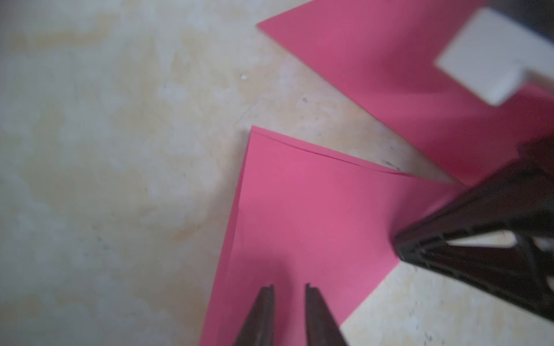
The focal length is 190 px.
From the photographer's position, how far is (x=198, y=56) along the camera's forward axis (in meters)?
0.124

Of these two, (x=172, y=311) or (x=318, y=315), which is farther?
(x=172, y=311)

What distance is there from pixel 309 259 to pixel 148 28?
0.167 meters

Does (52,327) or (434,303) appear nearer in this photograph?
(52,327)

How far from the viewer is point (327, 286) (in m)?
0.121

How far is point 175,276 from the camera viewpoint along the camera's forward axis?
0.362 ft

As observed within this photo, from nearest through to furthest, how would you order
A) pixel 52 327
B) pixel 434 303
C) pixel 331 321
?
pixel 331 321, pixel 52 327, pixel 434 303

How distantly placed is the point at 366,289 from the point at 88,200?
0.174m

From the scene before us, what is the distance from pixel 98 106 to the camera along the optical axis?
4.35 inches

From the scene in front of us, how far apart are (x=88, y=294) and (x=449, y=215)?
203 mm

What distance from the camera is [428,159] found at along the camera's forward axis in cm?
15.3

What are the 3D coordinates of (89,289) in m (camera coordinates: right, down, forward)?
(-0.101, 0.054, 0.102)

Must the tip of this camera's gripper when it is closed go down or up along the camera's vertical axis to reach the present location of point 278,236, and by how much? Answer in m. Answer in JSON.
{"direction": "up", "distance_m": 0.018}

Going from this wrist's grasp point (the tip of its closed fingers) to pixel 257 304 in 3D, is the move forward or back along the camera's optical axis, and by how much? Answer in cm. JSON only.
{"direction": "back", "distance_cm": 1.7}

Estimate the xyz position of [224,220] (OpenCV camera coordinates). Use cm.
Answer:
(-3.5, 2.4, 11.8)

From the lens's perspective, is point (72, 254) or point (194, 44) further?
point (194, 44)

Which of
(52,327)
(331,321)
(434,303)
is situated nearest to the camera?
(331,321)

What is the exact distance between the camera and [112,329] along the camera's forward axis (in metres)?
0.102

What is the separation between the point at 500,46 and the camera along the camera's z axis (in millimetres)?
66

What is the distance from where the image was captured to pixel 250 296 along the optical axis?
0.367ft

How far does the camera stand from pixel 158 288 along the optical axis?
0.108 meters

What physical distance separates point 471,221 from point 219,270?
134 mm

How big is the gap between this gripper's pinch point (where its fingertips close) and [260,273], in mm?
22

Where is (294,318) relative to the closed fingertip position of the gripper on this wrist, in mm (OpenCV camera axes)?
(8, 27, 20)

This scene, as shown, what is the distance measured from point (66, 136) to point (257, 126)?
105 mm

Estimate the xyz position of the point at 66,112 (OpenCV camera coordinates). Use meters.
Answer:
(-0.119, -0.035, 0.107)

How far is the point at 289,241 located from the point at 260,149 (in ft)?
0.186
